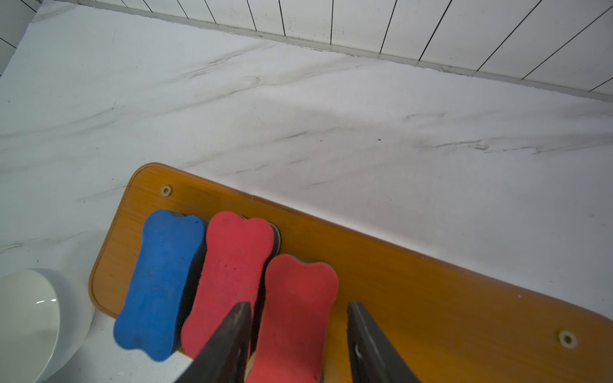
1. What move in the gripper's own frame would carry the fingertips to the red eraser near (301, 285)?
right by 0.1 cm / up by 0.2 cm / forward by 1.3 cm
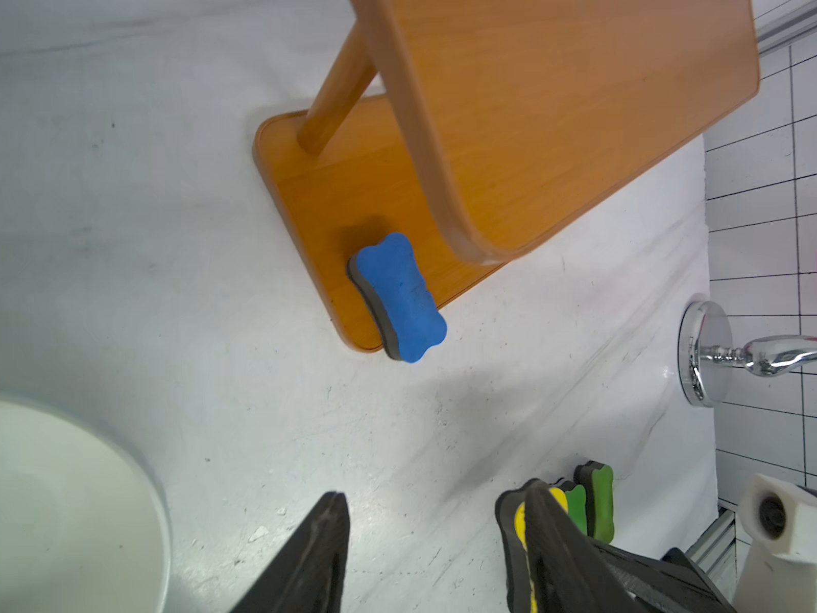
2. What move in the gripper's own frame would carry the fingertips to the blue eraser near (384, 273)?
left by 2.4 cm / up by 1.4 cm / forward by 12.5 cm
